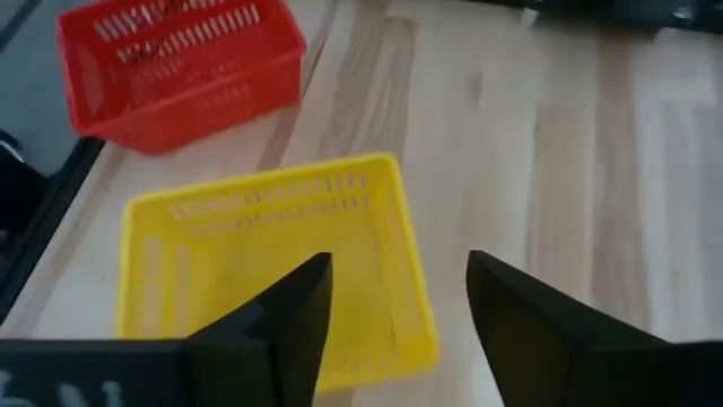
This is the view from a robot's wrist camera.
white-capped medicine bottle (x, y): no white-capped medicine bottle in this image
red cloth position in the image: not visible
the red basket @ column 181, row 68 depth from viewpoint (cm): 30.2
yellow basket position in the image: column 271, row 260
